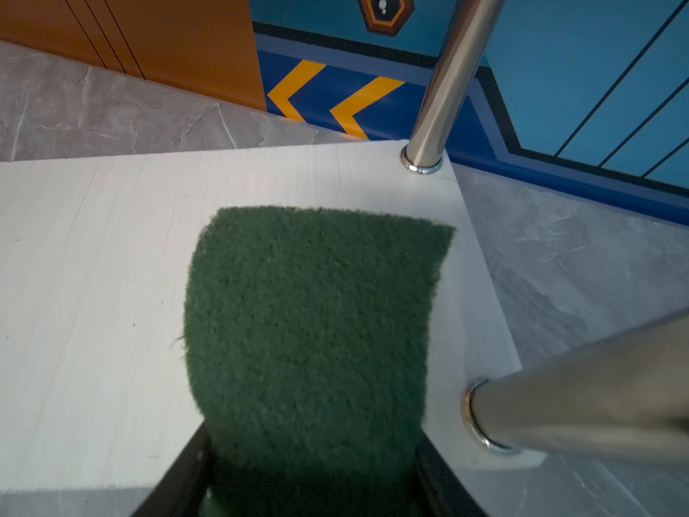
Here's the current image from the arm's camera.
| the spot at x=527, y=46 camera range | 24.4cm. |
| the spot at x=161, y=190 camera range | 19.9cm. |
| the spot at x=585, y=341 camera range | 23.6cm. |
| the spot at x=629, y=236 camera range | 28.2cm. |
| the spot at x=121, y=175 camera range | 20.3cm. |
| the spot at x=413, y=473 camera range | 7.3cm. |
| distance camera to the spot at x=187, y=73 | 36.4cm. |
